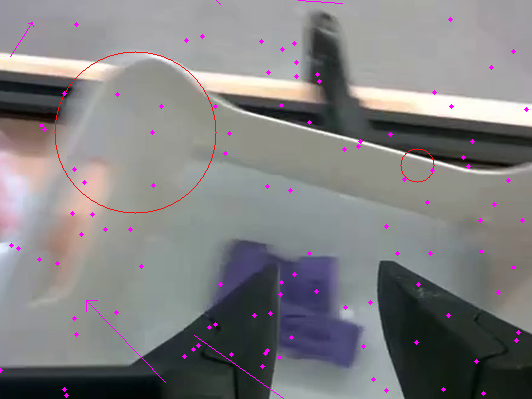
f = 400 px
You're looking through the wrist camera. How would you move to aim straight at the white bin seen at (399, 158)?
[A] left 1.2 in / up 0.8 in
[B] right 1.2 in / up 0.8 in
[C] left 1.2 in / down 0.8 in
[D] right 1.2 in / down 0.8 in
B
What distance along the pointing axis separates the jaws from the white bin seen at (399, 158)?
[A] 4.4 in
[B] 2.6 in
B
